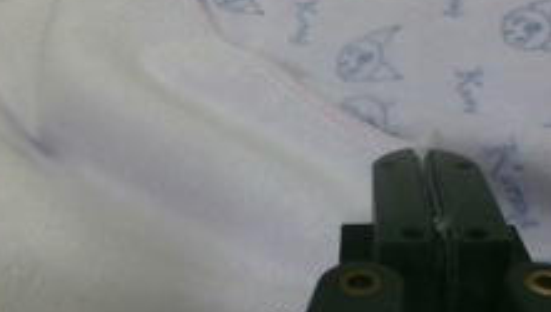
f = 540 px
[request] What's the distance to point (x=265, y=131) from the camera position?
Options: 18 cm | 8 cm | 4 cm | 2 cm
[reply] 18 cm
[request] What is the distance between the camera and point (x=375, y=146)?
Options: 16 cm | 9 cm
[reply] 16 cm
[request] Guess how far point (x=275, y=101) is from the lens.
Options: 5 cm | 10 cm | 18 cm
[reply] 18 cm
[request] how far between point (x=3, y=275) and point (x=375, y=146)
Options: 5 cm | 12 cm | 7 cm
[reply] 12 cm
